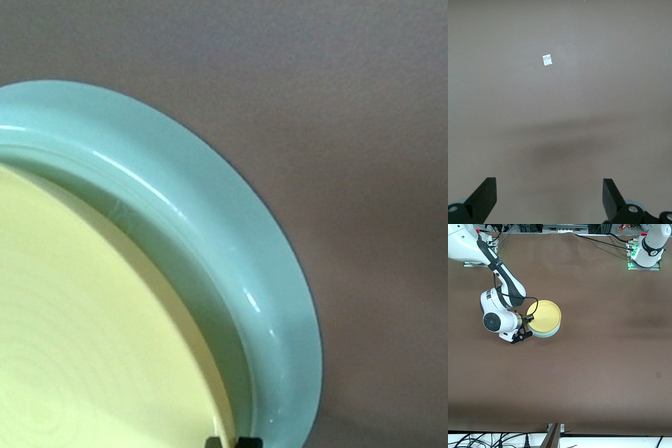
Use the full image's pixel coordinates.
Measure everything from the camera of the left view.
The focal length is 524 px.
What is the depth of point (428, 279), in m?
0.154
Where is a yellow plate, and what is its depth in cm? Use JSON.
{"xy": [0, 362], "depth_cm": 18.0}
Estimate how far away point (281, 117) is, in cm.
14.9
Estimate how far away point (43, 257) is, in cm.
15.7
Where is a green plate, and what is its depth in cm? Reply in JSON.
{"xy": [230, 252], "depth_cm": 15.1}
